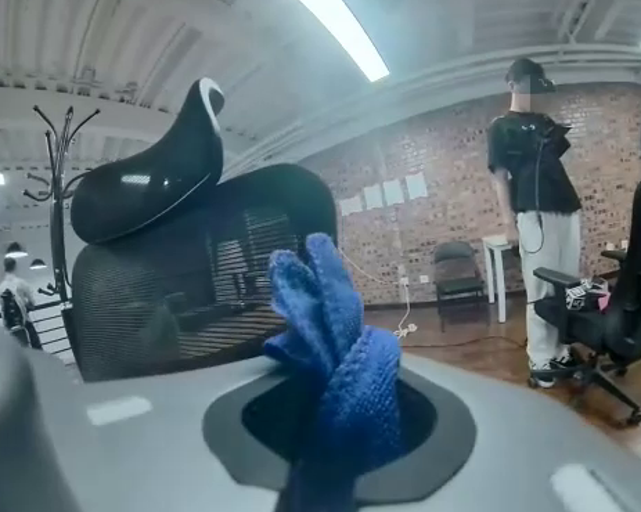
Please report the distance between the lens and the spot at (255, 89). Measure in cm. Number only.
200.8
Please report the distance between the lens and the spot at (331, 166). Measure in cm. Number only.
266.8
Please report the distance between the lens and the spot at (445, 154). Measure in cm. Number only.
191.2
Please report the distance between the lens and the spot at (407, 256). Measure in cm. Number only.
233.5
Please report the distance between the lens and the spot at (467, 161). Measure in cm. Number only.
179.5
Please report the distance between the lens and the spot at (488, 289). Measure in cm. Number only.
184.1
